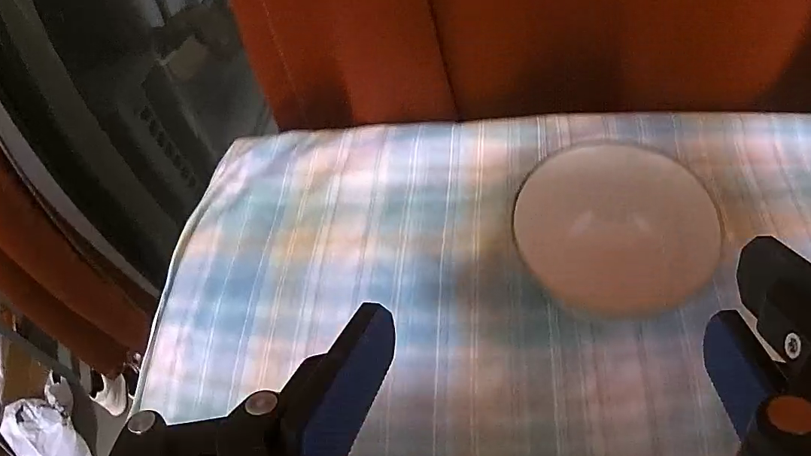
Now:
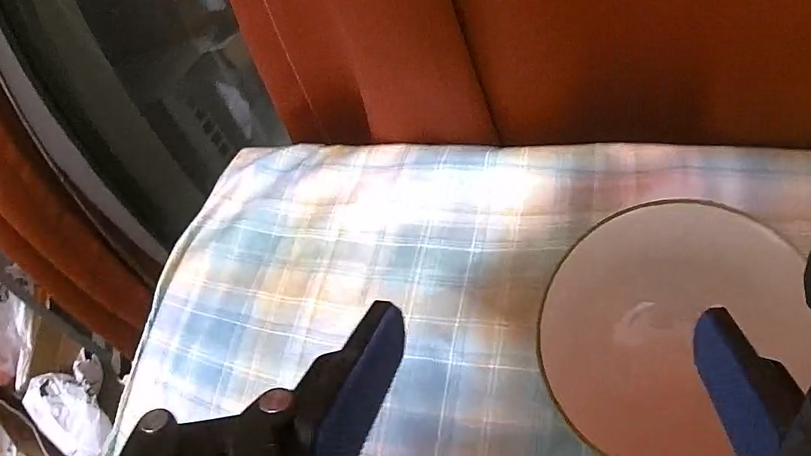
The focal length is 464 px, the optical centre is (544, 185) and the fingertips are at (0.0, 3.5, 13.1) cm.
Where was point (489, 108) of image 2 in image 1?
[451, 87]
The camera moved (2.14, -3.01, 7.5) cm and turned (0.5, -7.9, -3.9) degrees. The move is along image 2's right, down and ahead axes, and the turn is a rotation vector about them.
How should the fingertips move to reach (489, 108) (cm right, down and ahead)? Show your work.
Match in image 1: (451, 87)
Lens distortion: small
Without the rotation = (451, 87) rotated by (-0.5, 7.9, 3.9) degrees = (523, 89)
Disparity in x = 523 - 489 = 34 px
Pixels from centre = 523 - 544 = -21 px
Depth = (focal length · move right - pixels from centre · move ahead) / disparity = (464 · 2.14 - (-21) · 7.5) / 34 = (992.96 - (-157.5)) / 34 = 1150.46 / 34 = 33.8 cm
Right of the camera = (x - centre x) · depth / focal length = (489 - 544) · 33.8 / 464 = -4.0 cm
Down from the camera = (y - centre y) · depth / focal length = (108 - 185) · 33.8 / 464 = -5.6 cm
Offset = (right, down, depth) - fingertips = (-4.0, -5.6, 33.8) - (0.0, 3.5, 13.1) = (-4.0, -9.1, 20.7) cm
Is that point where the fingertips would close? no
